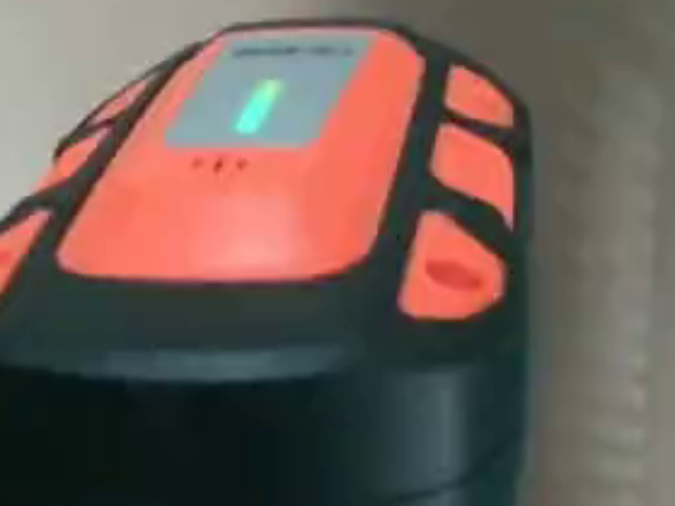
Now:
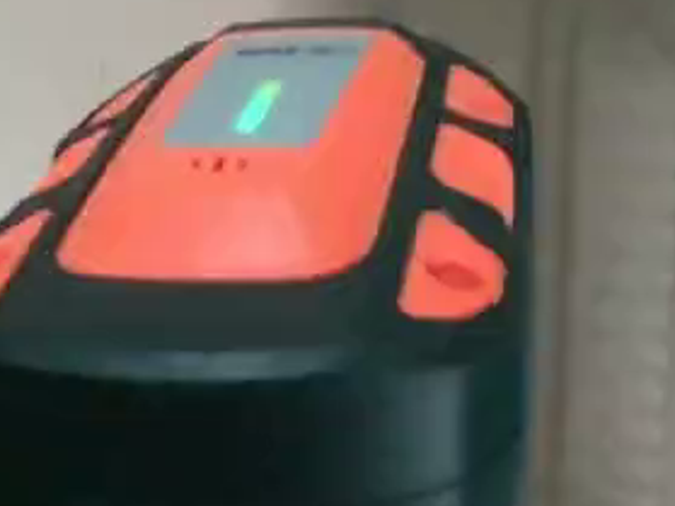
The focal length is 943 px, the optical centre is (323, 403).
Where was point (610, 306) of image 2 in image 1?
[591, 311]
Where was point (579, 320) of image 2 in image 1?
[561, 326]
